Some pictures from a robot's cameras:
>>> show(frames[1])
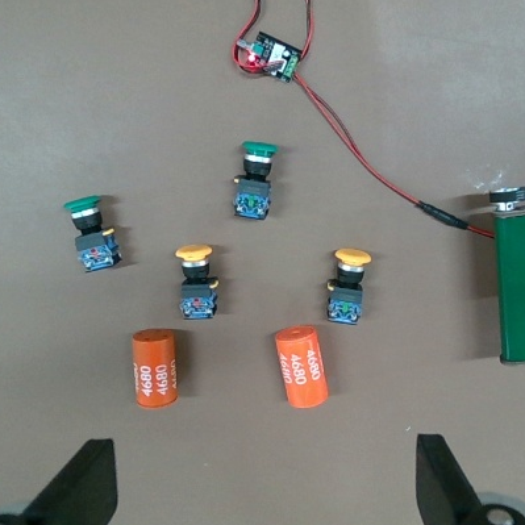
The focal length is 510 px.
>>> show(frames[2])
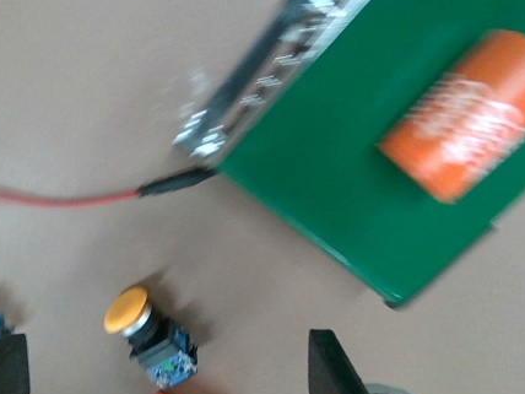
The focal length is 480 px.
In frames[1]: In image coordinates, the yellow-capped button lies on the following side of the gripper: right.
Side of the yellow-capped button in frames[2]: left.
